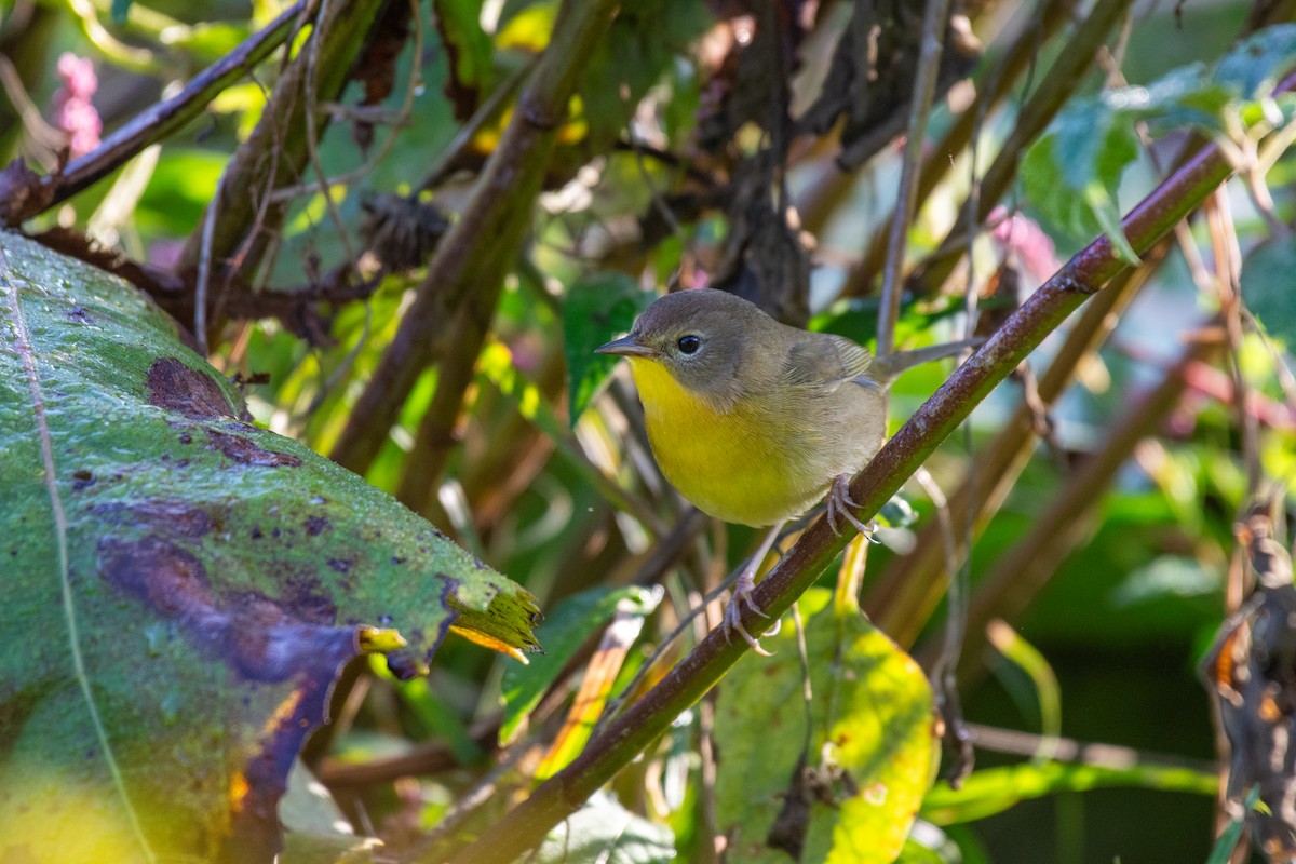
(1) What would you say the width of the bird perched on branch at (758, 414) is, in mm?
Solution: Approx. 47 millimeters.
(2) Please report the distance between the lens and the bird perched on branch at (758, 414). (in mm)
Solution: Approx. 407 millimeters.
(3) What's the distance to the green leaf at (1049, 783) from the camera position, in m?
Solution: Approx. 0.433 meters.
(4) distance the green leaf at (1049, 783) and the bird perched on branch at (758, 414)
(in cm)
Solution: Approx. 11.2 centimeters.
